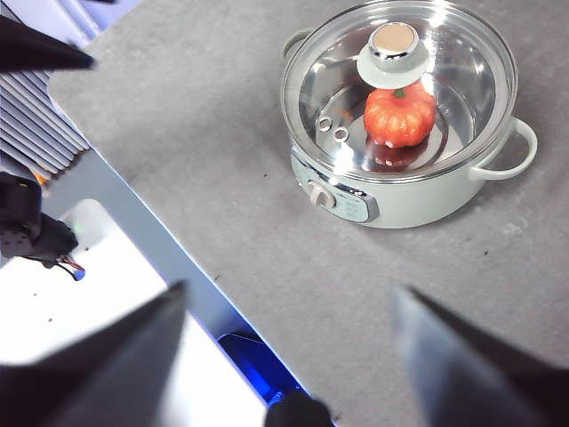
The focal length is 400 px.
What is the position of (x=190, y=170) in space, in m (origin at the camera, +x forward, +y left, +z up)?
(0.602, 0.151, 0.063)

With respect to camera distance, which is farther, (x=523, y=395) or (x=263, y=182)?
(x=263, y=182)

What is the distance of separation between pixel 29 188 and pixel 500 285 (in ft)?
1.864

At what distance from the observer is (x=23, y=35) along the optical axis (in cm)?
29.0

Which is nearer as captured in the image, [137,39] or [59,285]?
[59,285]

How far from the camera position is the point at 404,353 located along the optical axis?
0.441m

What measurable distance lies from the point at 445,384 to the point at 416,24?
0.452 meters

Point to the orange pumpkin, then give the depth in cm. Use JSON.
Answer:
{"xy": [398, 114], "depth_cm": 44.8}

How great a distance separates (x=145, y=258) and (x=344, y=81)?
1.186 feet

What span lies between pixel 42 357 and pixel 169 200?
0.523 m

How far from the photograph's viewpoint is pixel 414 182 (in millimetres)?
378

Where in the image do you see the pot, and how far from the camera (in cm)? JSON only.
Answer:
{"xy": [404, 191], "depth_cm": 39.3}

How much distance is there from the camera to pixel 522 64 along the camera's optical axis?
56.1 centimetres

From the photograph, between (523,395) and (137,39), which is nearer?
(523,395)

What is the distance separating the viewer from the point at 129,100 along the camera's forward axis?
27.05 inches

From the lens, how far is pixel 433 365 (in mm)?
110

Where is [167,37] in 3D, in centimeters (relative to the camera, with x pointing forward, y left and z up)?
(73.5, 22.6, 31.8)

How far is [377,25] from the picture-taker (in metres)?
0.477

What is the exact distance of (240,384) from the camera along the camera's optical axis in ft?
1.526

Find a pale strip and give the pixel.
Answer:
(133, 204)
